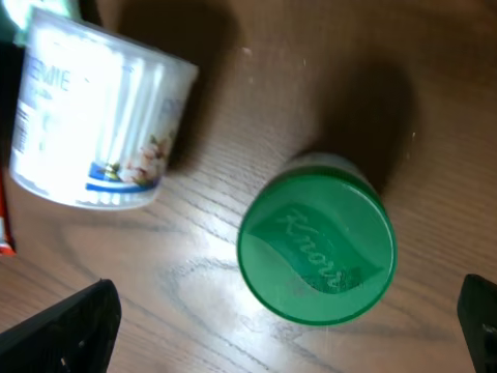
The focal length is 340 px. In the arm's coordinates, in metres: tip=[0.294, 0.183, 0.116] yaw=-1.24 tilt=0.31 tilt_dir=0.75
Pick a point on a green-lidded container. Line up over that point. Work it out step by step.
Green-lidded container: at (317, 238)
Spot straight below the gripper: (296, 255)
Gap right in the image ≈ 0.008 m
Gap up in the image ≈ 0.007 m
Image right, in the arm's axes = (cos(yaw), sin(yaw)) = (cos(-1.24), sin(-1.24)) = (0.325, -0.946)
Image up, in the arm's axes = (-sin(yaw), cos(yaw)) = (0.946, 0.325)
Move = gap right × image right + gap up × image up = 0.008 × (0.325, -0.946) + 0.007 × (0.946, 0.325) = (0.009, -0.005) m
Goal = tip + move = (0.294, 0.183) + (0.009, -0.005) = (0.303, 0.178) m
Distance to move = √(0.009² + (-0.005)²) = 0.010 m
Lined up to begin with (within 0.02 m)? 0.010 < 0.02, so yes
